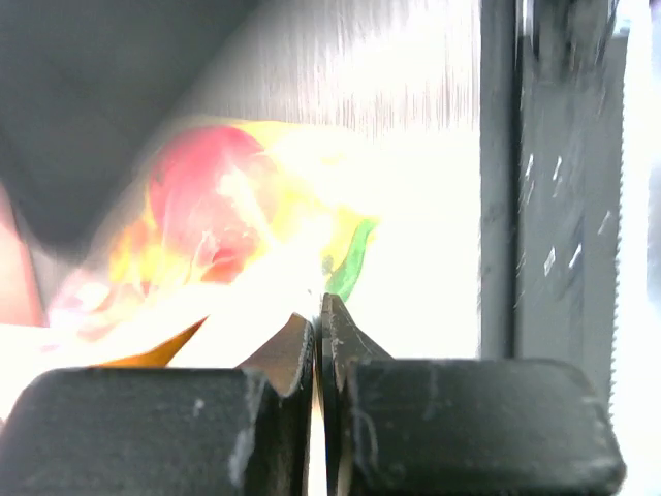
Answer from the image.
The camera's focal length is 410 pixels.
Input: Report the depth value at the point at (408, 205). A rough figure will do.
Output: 15 in
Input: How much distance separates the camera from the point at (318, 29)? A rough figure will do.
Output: 14 in
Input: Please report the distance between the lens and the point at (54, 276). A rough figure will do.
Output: 13 in
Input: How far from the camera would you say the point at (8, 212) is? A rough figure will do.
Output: 13 in
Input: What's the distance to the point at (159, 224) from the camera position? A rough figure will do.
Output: 14 in
